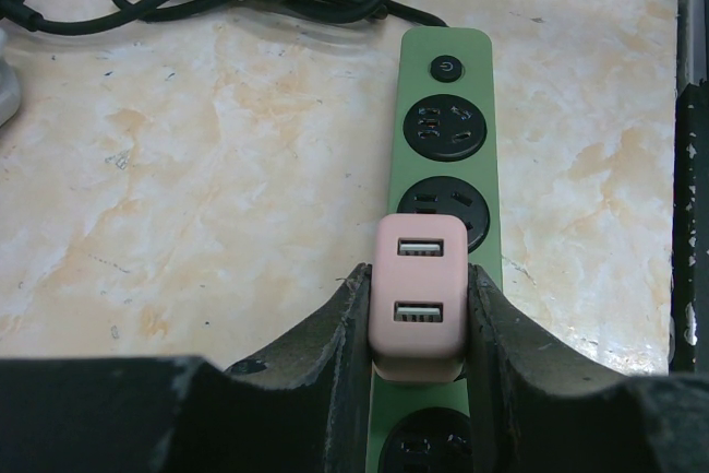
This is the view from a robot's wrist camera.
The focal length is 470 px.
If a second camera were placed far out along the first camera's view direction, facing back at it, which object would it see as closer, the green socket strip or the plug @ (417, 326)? the green socket strip
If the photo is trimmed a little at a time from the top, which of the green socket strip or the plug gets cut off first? the green socket strip
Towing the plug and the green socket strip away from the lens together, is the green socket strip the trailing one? no
